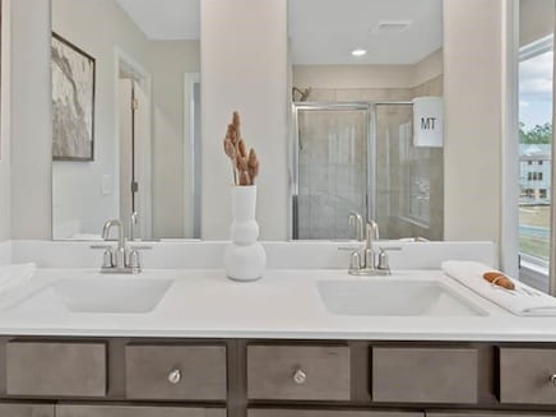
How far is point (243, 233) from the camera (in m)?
1.596
